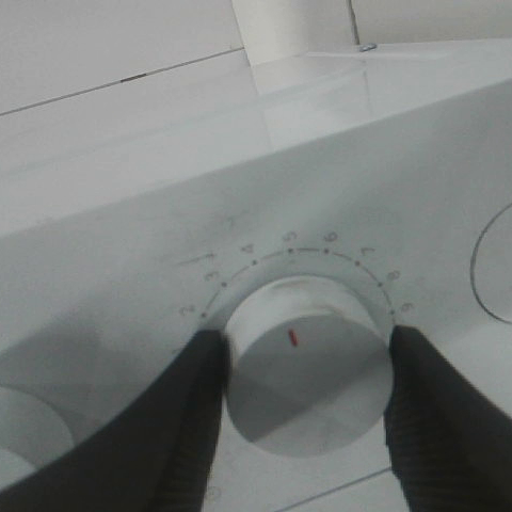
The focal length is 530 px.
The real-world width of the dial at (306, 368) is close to 3.3 centimetres.
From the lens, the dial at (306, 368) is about 10.9 centimetres away.
